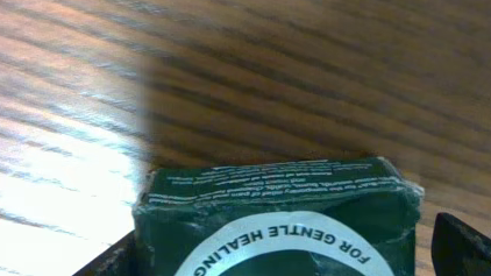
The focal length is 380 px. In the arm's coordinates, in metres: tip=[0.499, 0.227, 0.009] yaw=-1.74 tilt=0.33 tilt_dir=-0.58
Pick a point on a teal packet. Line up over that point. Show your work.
Teal packet: at (276, 241)
Going straight down, the gripper lands at: (280, 254)
Offset right in the picture ~ -0.003 m
Offset up in the picture ~ 0.012 m
Picture right, in the arm's axes = (cos(yaw), sin(yaw)) = (cos(-1.74), sin(-1.74)) = (-0.168, -0.986)
Picture up, in the arm's axes = (-sin(yaw), cos(yaw)) = (0.986, -0.168)
Move = offset right * picture right + offset up * picture up = -0.003 * (-0.168, -0.986) + 0.012 * (0.986, -0.168) = (0.012, 0.001) m
New position = tip + move = (0.499, 0.227) + (0.012, 0.001) = (0.511, 0.228) m
Distance to move = sqrt(0.012**2 + 0.001**2) = 0.012 m
Lined up before the move (within 0.02 m)? 0.012 < 0.02, so yes
